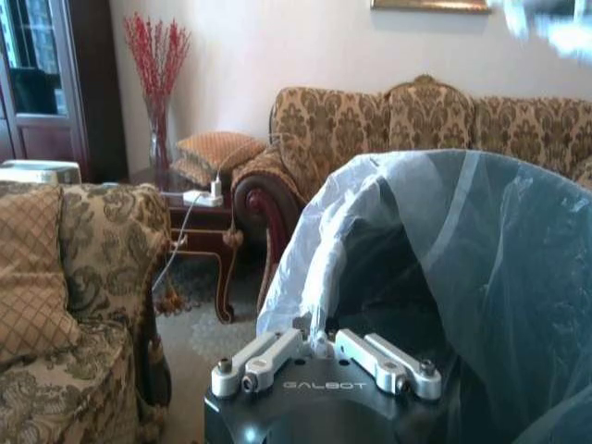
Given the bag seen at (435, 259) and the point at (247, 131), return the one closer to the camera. Looks like the bag seen at (435, 259).
